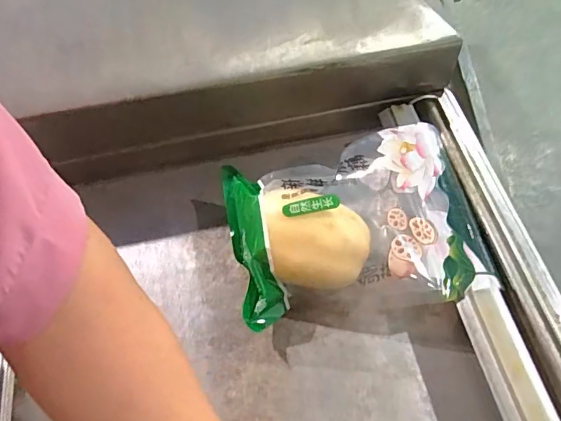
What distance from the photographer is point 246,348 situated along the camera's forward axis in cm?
47.8

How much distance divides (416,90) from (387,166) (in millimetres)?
132

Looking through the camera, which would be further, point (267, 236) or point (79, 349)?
point (267, 236)

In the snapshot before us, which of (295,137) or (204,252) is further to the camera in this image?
(295,137)

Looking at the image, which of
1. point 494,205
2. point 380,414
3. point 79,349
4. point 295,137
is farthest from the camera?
point 295,137

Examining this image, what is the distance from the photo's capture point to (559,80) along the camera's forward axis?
1586 millimetres

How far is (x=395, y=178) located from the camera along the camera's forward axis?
0.494 m

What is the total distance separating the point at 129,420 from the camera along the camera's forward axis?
279 millimetres

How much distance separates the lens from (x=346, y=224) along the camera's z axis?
45.9 cm

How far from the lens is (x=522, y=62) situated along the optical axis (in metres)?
1.637

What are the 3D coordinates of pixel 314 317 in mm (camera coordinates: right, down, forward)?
(34, 110, 490)

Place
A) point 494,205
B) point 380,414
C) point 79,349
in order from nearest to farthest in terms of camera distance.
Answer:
point 79,349
point 380,414
point 494,205

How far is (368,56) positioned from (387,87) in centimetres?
5.0

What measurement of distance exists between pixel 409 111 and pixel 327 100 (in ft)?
0.313

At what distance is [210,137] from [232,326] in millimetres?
223

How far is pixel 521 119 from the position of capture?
1630 millimetres

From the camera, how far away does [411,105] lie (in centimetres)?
56.6

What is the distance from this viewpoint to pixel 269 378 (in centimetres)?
45.8

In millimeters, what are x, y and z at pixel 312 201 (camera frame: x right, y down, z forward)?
(31, -9, 456)

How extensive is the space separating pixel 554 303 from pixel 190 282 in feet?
1.172

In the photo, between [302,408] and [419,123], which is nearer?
[302,408]

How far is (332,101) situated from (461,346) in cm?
30.3

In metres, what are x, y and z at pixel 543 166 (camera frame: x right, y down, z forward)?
(0.822, -0.139, 1.489)
